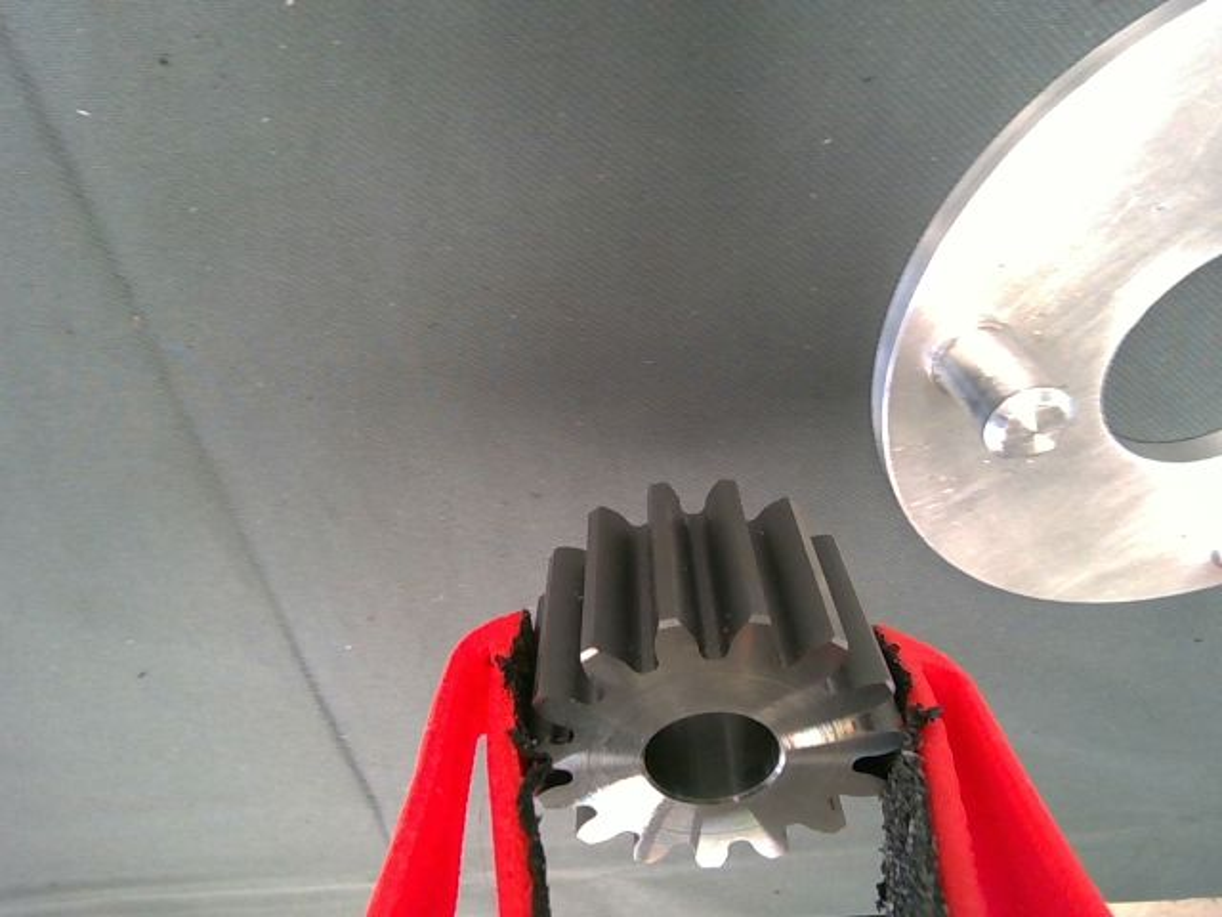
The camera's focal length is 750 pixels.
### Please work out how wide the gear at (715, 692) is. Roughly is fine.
37 mm

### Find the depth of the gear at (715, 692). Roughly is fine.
77 mm

